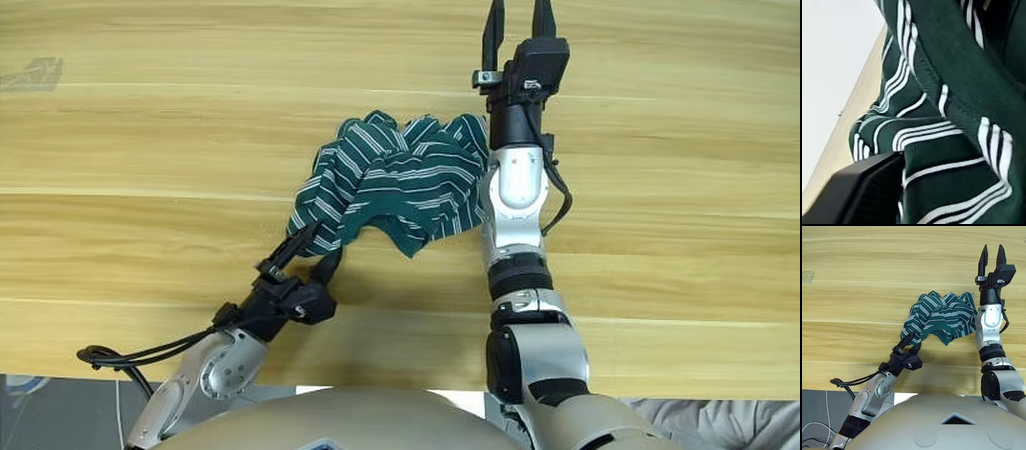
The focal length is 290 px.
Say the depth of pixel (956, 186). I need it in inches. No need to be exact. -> Along the camera's viewing axis, pixel (956, 186) is 4 in out.
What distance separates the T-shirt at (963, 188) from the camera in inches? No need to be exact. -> The scene depth at the T-shirt at (963, 188) is 4 in.
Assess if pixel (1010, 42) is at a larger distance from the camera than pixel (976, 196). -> yes
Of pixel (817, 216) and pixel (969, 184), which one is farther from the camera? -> Depth comparison of pixel (969, 184) and pixel (817, 216): the farther is pixel (969, 184).
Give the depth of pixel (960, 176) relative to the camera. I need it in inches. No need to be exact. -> The distance between the camera and pixel (960, 176) comes out to 4 in.
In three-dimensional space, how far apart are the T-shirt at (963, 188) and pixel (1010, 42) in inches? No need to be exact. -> The Euclidean distance from the T-shirt at (963, 188) to pixel (1010, 42) measures 3 in.
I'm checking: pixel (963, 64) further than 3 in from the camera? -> yes
